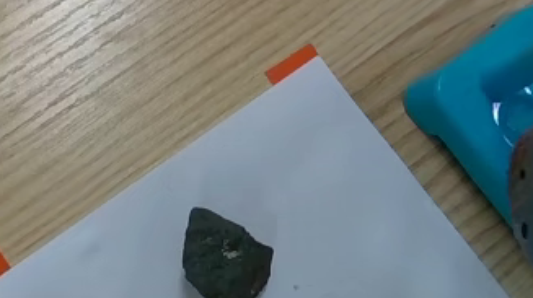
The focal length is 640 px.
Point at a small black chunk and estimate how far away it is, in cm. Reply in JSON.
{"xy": [225, 261], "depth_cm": 16.9}
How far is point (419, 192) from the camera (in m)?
0.20
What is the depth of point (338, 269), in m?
0.19
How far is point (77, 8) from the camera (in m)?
0.20
